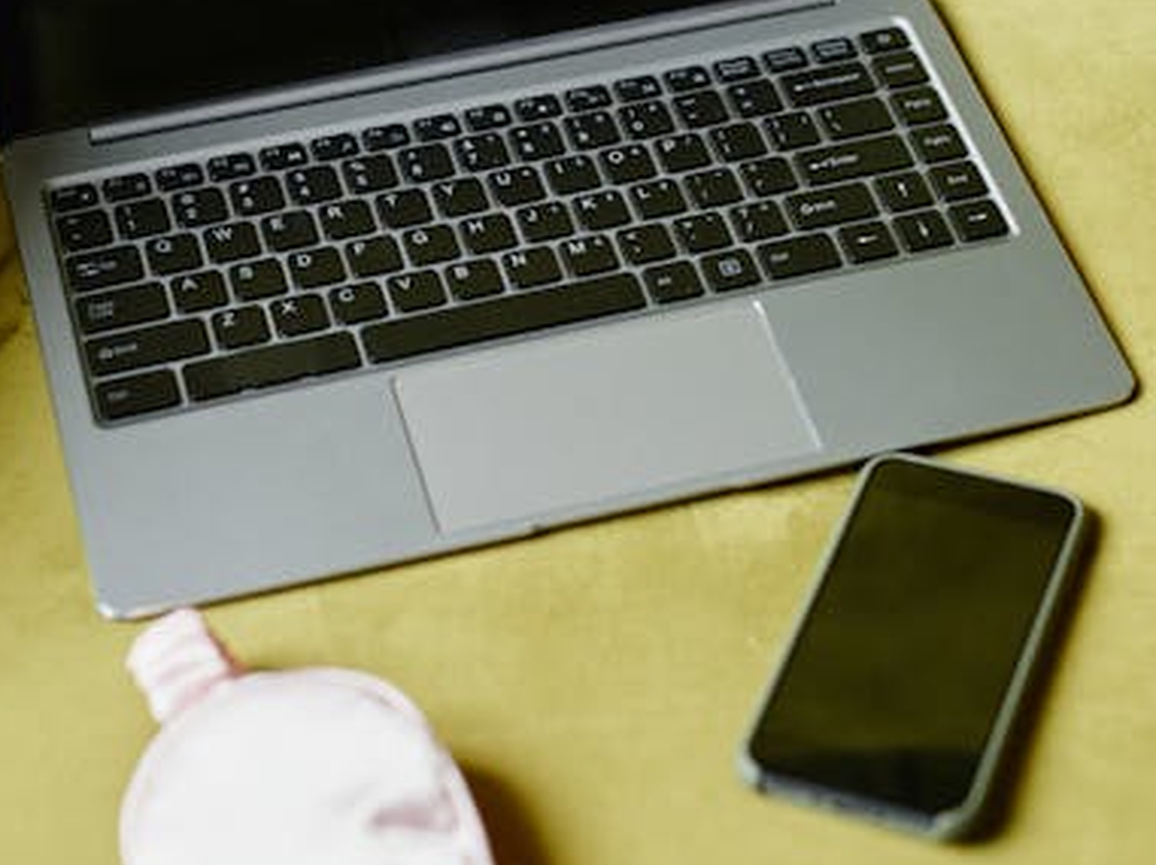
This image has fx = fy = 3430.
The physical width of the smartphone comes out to 6.9 cm.
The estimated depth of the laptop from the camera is 117.4 cm.
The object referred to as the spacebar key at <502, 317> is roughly 8.9 cm long.
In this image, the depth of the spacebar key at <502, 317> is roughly 109.0 cm.
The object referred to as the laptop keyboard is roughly 29.3 cm long.
